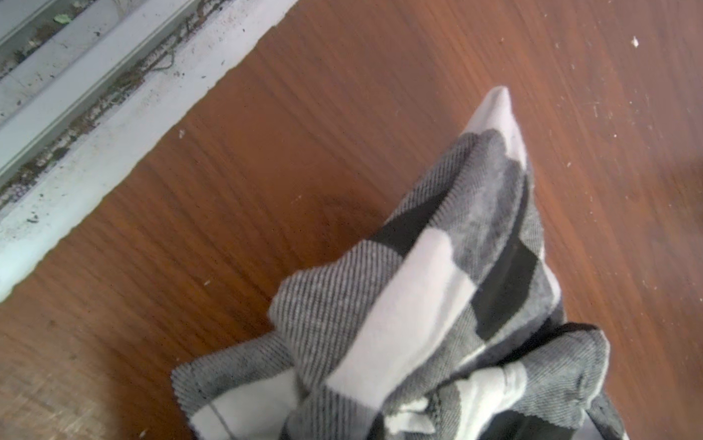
Input: Let me know whether the point at (x=611, y=305) is farther from the camera than 16 cm. Yes or no?
Output: yes
Input: Let me know whether the point at (x=65, y=35) is farther from the camera than 20 cm. Yes or no?
Output: no
Input: Let me know whether the point at (x=126, y=275) is farther from the camera than 20 cm. Yes or no?
Output: no
Input: Let me know whether the point at (x=673, y=261) is farther from the camera than 20 cm. Yes or no?
Output: yes
